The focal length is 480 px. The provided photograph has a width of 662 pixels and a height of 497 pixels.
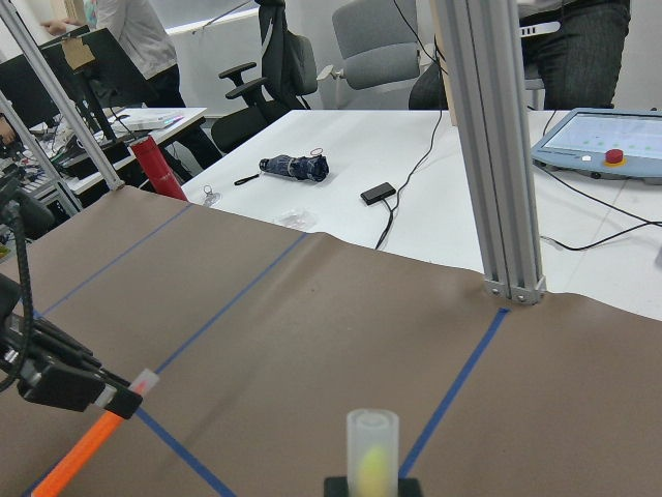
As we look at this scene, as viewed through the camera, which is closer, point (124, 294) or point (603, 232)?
point (603, 232)

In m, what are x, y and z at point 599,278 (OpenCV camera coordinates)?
(0.403, 0.047, 0.716)

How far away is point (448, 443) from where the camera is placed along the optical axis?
1.568ft

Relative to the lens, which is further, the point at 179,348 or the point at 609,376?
the point at 179,348

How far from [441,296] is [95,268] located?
0.77 meters

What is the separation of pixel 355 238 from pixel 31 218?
0.73m

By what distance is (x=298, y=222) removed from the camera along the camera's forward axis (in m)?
1.13

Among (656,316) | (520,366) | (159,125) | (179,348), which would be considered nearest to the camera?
(520,366)

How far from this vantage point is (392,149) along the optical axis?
50.09 inches

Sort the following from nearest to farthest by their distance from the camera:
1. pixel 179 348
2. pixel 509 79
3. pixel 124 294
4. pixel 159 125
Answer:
pixel 509 79
pixel 179 348
pixel 124 294
pixel 159 125

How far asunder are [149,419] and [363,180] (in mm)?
753

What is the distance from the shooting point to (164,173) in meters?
1.31

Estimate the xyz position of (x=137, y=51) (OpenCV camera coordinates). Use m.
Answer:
(-1.073, -1.081, 2.636)

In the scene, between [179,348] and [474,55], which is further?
[179,348]

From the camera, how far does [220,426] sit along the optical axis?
0.59 metres

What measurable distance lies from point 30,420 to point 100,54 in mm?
1678

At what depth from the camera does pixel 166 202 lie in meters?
1.20

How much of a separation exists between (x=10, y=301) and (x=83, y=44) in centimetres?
196.5

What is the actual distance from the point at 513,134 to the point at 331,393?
352mm

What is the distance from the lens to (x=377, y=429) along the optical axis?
14.3 cm

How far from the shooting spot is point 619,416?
0.45 metres

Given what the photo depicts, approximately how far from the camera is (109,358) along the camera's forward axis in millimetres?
767

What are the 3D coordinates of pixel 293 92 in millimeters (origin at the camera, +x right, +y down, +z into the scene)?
(-214, -868, 2690)
